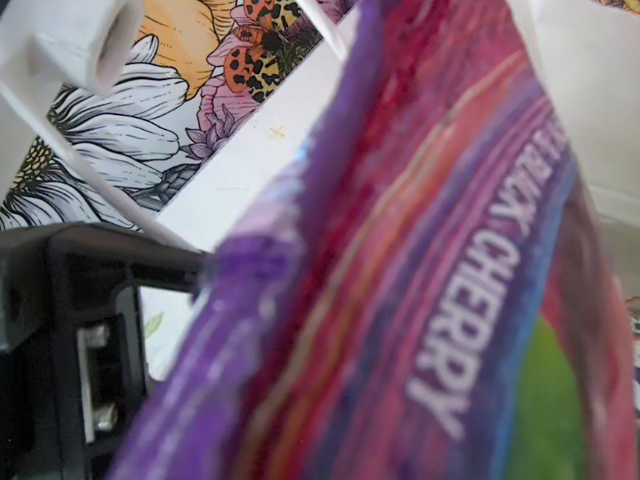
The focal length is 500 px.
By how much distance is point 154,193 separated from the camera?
0.67 metres

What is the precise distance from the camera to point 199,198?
59.1 cm

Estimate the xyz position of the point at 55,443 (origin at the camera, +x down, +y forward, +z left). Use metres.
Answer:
(0.045, 0.148, 0.061)

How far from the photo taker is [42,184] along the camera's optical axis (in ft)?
1.93

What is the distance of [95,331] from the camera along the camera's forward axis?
0.498 feet

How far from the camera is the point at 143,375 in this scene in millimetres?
168

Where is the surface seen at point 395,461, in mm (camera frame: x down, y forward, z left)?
(25, 64, -10)

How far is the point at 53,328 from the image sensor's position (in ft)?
0.48

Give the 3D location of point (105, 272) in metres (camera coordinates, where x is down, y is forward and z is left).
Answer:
(0.007, 0.151, 0.053)

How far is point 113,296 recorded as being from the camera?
0.506 ft

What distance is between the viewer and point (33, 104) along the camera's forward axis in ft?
0.51

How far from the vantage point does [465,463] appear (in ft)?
0.21
